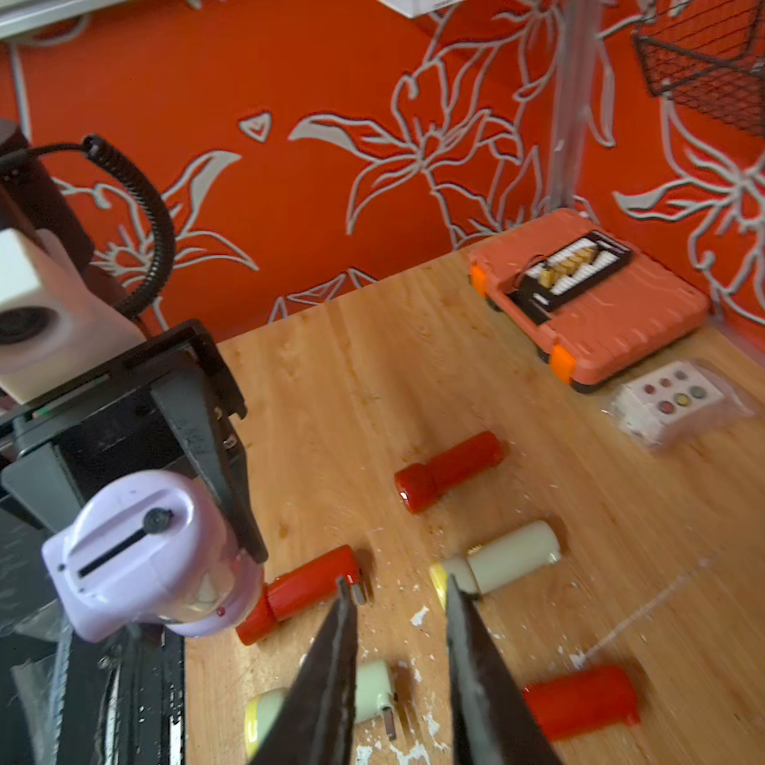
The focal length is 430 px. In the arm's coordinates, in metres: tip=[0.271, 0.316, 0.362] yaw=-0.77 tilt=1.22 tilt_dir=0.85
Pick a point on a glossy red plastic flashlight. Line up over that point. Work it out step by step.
Glossy red plastic flashlight: at (426, 479)
Spot straight below the gripper: (458, 753)
Error right in the image ≈ -0.014 m
Error up in the image ≈ 0.207 m
Image right, in the arm's axes = (cos(yaw), sin(yaw)) = (cos(-0.77), sin(-0.77)) = (0.718, -0.696)
Image up, in the arm's axes = (-sin(yaw), cos(yaw)) = (0.696, 0.718)
Move = error right × image right + error up × image up = -0.014 × (0.718, -0.696) + 0.207 × (0.696, 0.718) = (0.134, 0.158) m
Goal = tip + move = (0.271, 0.316) + (0.134, 0.158) = (0.405, 0.474) m
Length of the move = √(0.134² + 0.158²) = 0.207 m
Lined up already (within 0.02 m)? 0.207 ≥ 0.02, so no
